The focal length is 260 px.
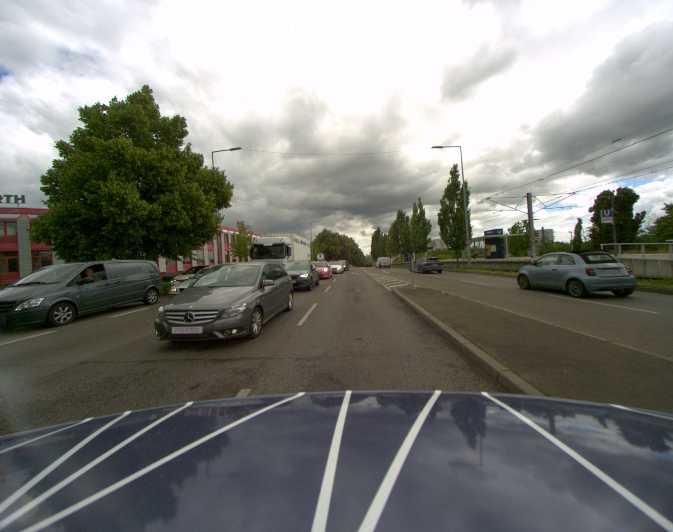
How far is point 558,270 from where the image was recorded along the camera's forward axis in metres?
8.83

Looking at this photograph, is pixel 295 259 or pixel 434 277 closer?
pixel 434 277

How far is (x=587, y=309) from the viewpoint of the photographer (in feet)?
23.3

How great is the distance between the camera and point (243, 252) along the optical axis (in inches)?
1153

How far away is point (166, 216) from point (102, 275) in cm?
653

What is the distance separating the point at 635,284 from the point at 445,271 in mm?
14282

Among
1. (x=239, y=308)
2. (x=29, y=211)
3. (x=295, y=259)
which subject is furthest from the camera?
(x=29, y=211)

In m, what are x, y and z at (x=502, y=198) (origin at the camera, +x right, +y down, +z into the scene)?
(16.26, -6.60, 24.77)

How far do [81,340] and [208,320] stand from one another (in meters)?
4.22

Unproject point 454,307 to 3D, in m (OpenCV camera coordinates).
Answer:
(3.40, 1.19, 7.42)

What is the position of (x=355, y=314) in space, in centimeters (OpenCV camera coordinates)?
(59, 141, 784)

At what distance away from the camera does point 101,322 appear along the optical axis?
8517 mm

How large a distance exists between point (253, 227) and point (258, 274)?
52.6m

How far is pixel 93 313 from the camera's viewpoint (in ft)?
28.5

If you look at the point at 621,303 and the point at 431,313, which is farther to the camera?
the point at 621,303

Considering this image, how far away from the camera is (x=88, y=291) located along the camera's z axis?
854 cm

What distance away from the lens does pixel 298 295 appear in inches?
485

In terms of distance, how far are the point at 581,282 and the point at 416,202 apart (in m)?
31.2

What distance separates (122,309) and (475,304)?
44.8 ft

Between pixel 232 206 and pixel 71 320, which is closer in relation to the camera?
pixel 71 320

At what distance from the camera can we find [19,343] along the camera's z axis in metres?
6.62

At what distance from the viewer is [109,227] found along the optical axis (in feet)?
42.9

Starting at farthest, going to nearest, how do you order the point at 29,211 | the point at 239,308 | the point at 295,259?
the point at 29,211, the point at 295,259, the point at 239,308
